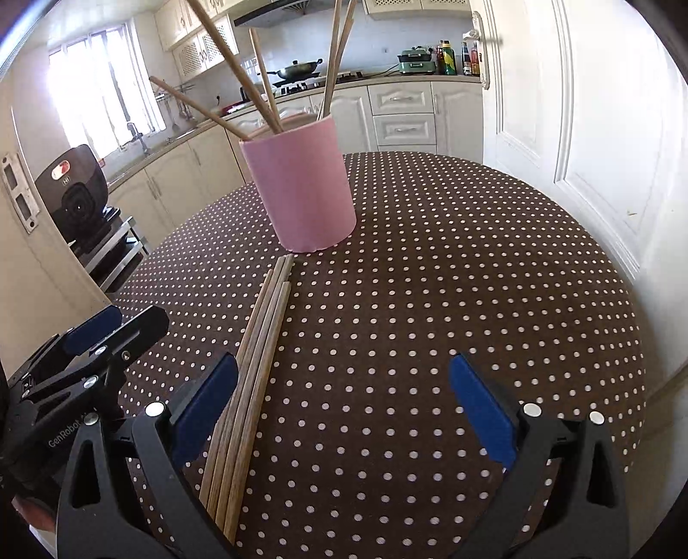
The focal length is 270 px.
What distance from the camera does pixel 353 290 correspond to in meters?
0.193

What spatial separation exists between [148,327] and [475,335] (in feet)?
0.608

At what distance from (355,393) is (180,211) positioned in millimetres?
1802

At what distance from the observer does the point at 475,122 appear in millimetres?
1290

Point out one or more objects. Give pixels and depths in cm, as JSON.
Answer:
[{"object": "loose chopsticks", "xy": [262, 344], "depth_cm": 16.2}, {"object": "pink holder", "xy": [305, 189], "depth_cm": 19.5}]

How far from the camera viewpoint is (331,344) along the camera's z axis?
164 millimetres

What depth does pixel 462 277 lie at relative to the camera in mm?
182

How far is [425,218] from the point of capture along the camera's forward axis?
240 millimetres

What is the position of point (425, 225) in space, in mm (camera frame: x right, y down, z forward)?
(75, -52, 233)

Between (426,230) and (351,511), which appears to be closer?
(351,511)

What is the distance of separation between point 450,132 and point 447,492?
1.785 m

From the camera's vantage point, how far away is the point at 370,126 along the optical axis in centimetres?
152.4

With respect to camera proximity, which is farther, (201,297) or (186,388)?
(201,297)

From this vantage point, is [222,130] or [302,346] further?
[222,130]

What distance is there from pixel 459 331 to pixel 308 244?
0.469 feet

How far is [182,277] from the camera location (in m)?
0.250

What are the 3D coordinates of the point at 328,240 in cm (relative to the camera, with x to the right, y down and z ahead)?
(-1.4, -3.6, 23.1)

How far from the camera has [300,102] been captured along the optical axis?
1.492m
